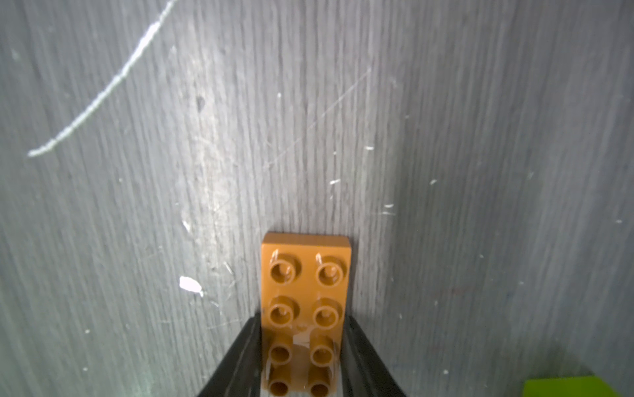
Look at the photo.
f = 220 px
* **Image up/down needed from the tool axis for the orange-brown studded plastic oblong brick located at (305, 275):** up
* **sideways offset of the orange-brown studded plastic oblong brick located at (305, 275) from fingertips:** left by 2 millimeters
